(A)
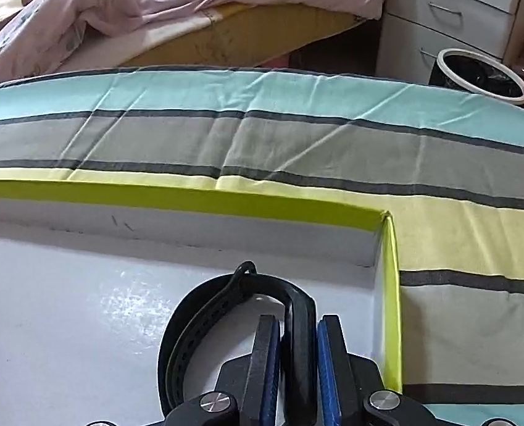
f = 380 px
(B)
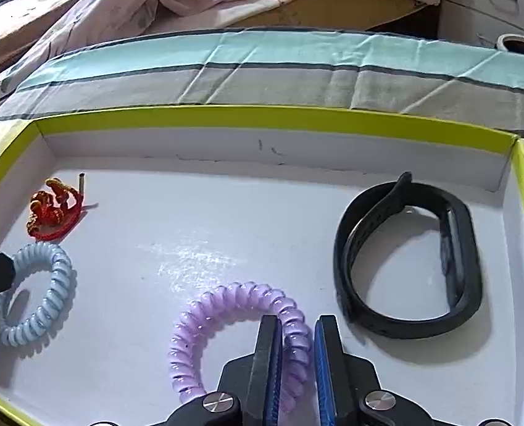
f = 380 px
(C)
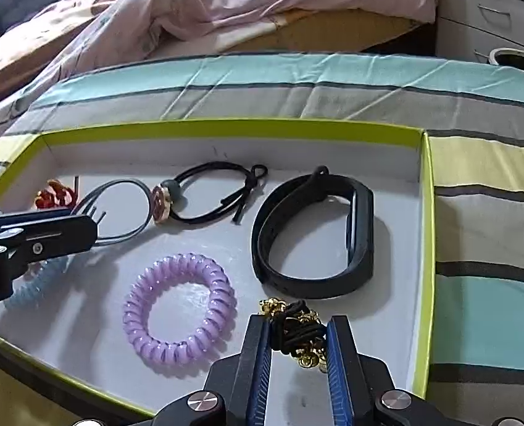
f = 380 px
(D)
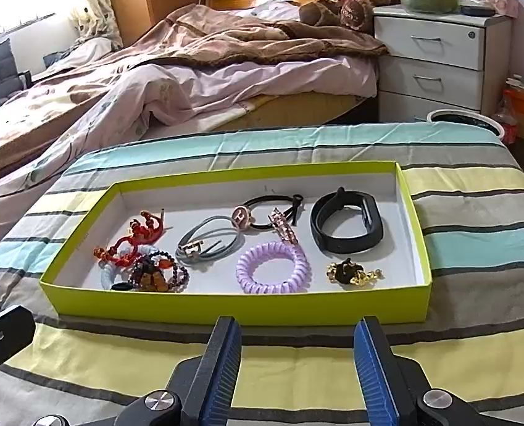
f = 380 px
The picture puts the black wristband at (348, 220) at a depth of 30.8 cm.
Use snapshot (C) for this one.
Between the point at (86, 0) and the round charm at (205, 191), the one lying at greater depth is the point at (86, 0).
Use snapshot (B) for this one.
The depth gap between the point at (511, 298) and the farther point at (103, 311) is 2.7 cm.
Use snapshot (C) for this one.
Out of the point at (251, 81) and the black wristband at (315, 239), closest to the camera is the black wristband at (315, 239).
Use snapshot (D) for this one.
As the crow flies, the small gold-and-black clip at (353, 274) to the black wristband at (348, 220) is 7.5 cm.
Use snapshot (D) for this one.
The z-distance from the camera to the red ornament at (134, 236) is 32.8 cm.
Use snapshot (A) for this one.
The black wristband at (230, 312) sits 14.7 cm from the camera.
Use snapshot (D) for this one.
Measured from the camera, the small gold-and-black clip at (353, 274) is 24.2 cm away.
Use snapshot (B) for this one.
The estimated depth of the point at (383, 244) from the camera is 14.8 cm.
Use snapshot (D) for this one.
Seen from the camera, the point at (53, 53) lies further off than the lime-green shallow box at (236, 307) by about 220.6 cm.
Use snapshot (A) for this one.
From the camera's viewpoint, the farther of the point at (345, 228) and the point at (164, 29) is the point at (164, 29).
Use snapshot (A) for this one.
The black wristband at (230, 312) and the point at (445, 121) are 17.9 cm apart.
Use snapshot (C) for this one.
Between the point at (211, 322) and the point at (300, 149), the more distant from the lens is the point at (300, 149).
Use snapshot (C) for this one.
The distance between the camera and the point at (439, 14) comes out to 96.8 cm.
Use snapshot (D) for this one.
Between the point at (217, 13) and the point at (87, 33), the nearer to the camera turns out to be the point at (217, 13).
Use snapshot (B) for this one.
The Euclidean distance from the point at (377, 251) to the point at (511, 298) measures 5.9 cm.
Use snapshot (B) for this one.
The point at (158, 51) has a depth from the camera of 30.5 cm.
